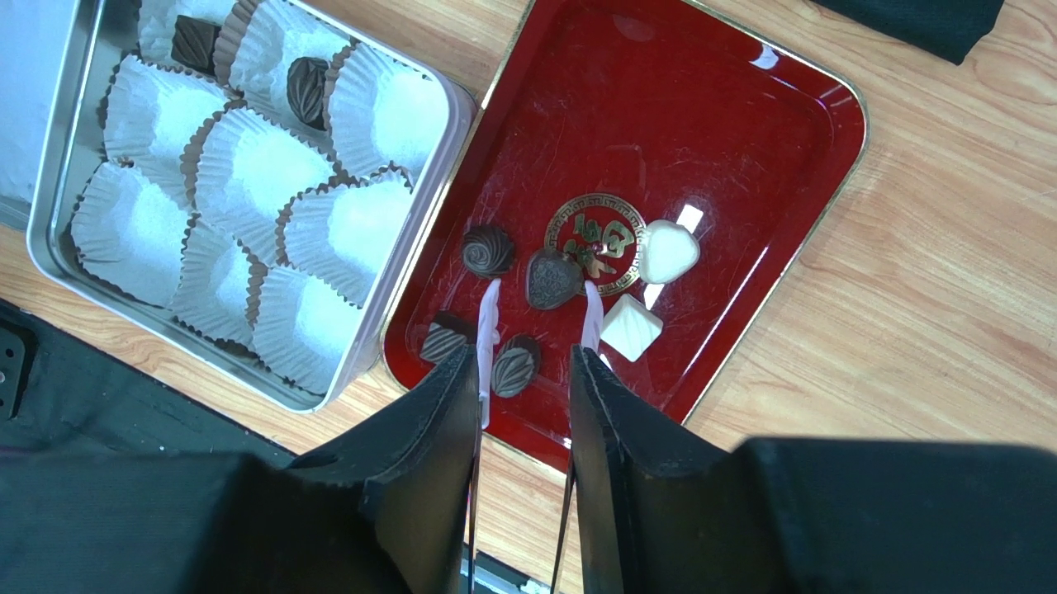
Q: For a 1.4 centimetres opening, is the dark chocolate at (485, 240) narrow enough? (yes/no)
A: no
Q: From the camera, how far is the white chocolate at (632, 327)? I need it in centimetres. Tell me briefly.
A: Approximately 27 centimetres.
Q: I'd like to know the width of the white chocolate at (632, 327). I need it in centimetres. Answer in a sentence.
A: My estimate is 3 centimetres.
